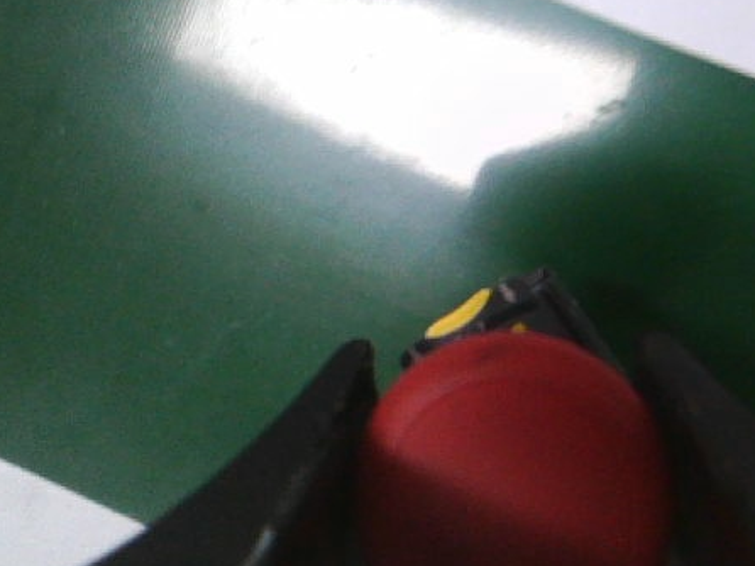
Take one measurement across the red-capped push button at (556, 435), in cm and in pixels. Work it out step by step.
Real size ~ 3.3 cm
Opposite edges: (364, 435), (661, 435)
Size in the image = 661 - 364 = 297 px
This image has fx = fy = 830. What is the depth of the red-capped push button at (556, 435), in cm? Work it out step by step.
Distance = focal length * real size / size in the image = 830 * 3.3 / 297 = 9.2 cm
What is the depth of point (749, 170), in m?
0.191
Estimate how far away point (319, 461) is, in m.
0.082
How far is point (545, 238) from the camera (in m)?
0.194
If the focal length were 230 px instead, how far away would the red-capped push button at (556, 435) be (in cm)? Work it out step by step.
Distance = focal length * real size / size in the image = 230 * 3.3 / 297 = 2.6 cm
